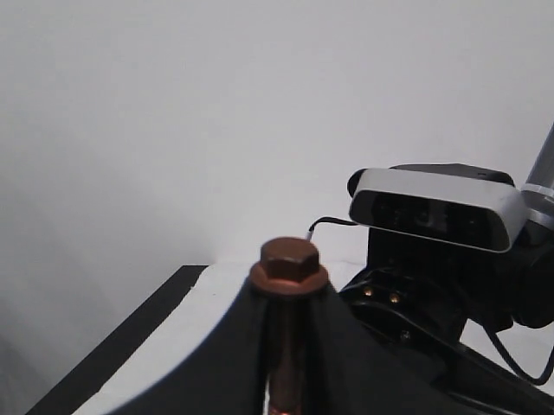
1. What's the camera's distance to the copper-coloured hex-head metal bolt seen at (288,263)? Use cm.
10.5 centimeters
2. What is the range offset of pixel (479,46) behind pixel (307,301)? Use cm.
50.3 centimeters
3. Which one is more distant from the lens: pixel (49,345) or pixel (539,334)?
pixel (49,345)
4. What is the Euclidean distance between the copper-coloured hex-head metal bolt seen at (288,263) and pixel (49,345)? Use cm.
118.4 centimeters
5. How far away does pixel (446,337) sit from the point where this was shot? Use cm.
18.9 centimeters
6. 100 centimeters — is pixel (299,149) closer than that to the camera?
yep
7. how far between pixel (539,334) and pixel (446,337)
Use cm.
48.9 centimeters
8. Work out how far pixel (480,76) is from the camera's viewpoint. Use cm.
62.4 centimeters
